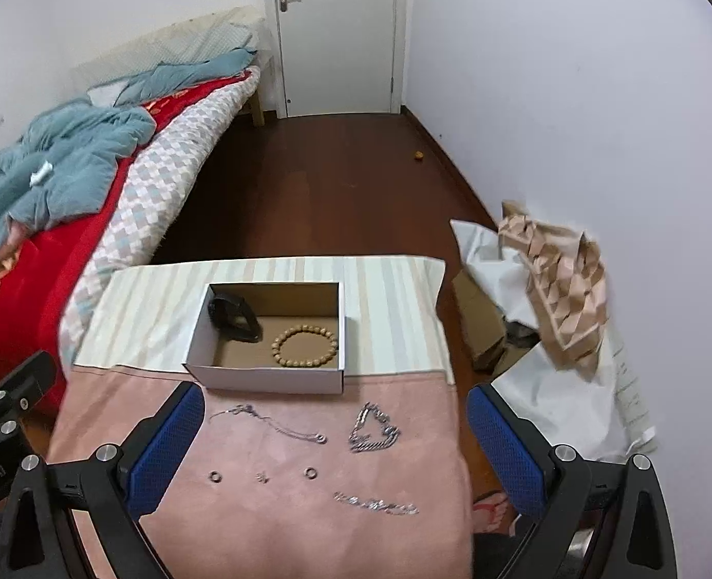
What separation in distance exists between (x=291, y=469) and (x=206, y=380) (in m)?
0.145

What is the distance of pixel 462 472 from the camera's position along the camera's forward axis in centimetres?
31.1

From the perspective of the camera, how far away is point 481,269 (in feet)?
2.684

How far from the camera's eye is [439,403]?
363 millimetres

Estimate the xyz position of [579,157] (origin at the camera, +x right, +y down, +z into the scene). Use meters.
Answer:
(0.608, -0.353, 0.642)

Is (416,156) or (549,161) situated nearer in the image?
(549,161)

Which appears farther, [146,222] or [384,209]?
[384,209]

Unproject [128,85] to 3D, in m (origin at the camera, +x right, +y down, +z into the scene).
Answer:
(-1.493, -1.391, 1.373)

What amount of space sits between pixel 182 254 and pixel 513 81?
1.416 meters

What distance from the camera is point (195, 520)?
0.251 metres

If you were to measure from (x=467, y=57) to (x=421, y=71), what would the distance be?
669 mm

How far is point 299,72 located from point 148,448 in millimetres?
2393

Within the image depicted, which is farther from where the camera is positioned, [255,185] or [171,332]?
[255,185]

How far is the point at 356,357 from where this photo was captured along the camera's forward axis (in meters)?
0.403

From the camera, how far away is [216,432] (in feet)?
1.072

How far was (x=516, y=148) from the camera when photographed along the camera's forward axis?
36.76 inches

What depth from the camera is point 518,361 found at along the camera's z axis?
706 millimetres
